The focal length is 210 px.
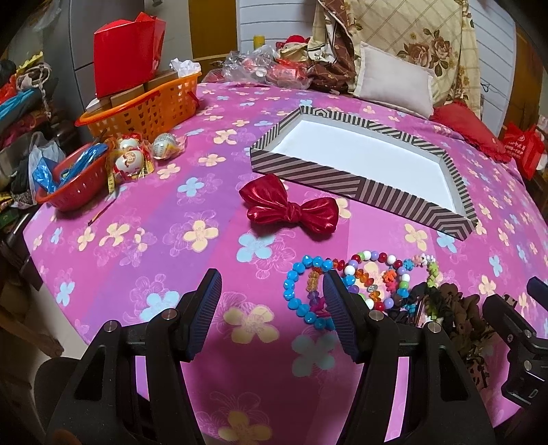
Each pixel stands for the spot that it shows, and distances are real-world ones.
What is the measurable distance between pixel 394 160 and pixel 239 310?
346mm

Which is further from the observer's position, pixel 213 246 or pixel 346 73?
pixel 346 73

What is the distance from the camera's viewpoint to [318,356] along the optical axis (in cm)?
13.5

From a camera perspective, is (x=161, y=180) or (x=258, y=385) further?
(x=161, y=180)

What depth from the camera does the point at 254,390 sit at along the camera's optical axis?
11.8 cm

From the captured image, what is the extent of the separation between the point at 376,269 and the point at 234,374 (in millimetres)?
158

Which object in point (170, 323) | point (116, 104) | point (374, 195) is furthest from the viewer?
point (116, 104)

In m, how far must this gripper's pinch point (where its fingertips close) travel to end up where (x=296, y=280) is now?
0.055

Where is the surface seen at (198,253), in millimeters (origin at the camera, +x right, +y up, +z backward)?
(-73, -29, -201)

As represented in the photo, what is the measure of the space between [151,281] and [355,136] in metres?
0.414

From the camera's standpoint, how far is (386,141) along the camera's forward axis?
363 millimetres

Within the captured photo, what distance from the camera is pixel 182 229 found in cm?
22.2

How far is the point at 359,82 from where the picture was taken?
29.31 inches

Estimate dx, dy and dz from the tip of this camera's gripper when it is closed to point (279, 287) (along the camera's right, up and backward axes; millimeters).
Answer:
(7, -20, -47)

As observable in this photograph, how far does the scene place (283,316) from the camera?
159mm

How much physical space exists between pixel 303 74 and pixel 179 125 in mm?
648

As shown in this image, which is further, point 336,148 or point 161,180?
point 336,148

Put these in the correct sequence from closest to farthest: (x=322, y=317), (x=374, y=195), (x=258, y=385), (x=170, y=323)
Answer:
(x=170, y=323)
(x=258, y=385)
(x=322, y=317)
(x=374, y=195)

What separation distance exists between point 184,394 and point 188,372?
0.367 ft

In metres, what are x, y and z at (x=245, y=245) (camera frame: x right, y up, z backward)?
(-0.025, -0.021, -0.207)

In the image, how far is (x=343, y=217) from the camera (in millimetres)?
232

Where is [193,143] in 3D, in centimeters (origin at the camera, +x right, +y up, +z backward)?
(-14.5, 14.9, -35.5)

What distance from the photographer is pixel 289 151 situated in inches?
12.71

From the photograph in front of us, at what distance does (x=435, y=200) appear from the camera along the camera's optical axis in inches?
9.97

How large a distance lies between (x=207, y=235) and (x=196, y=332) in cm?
14.9

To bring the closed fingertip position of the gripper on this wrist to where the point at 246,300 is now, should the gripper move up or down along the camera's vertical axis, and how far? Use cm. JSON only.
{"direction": "down", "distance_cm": 3.0}

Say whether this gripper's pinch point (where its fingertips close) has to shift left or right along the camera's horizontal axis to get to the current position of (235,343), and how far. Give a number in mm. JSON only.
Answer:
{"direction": "left", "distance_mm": 28}
